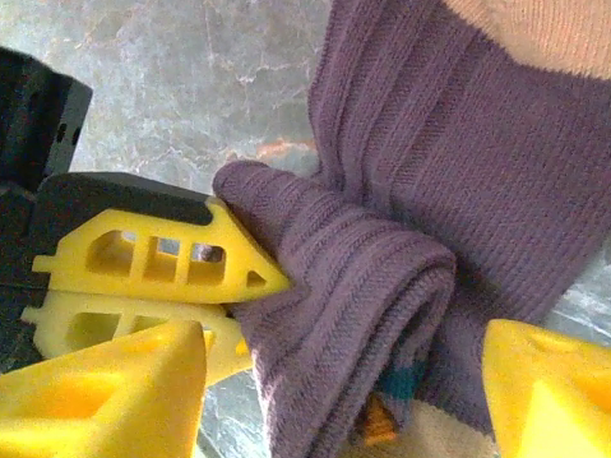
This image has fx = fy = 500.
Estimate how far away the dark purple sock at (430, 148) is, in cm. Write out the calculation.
Real span ≈ 8.8 cm
Endpoints: (311, 84), (601, 241)
Apparent span = √((601 - 311)² + (241 - 84)²) = 330 px
Distance = focal length × real span / apparent span = 500 × 8.8 / 330 = 13.3 cm
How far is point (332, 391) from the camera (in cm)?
10.8
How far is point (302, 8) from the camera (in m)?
0.17
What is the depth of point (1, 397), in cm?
6.4
